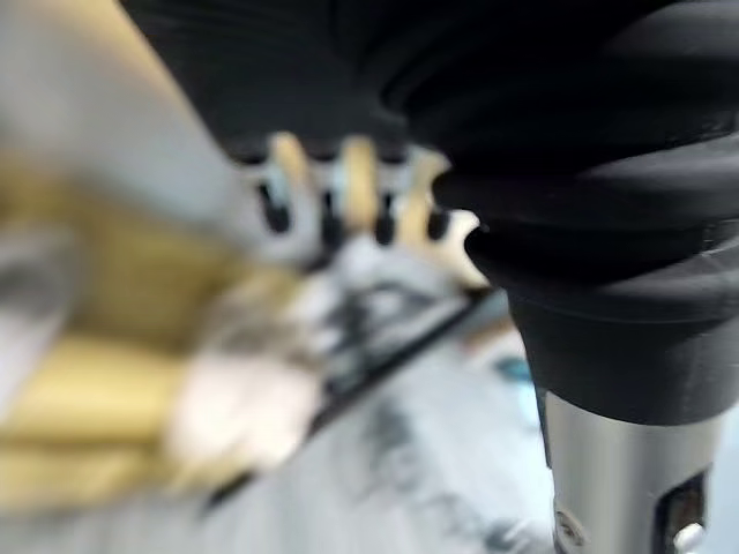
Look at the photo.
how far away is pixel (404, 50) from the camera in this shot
0.066 m

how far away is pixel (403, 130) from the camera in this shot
0.107 m

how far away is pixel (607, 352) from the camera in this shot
0.083 m

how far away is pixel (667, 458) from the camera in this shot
0.090 m

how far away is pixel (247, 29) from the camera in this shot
0.069 m

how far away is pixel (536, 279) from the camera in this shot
0.076 m

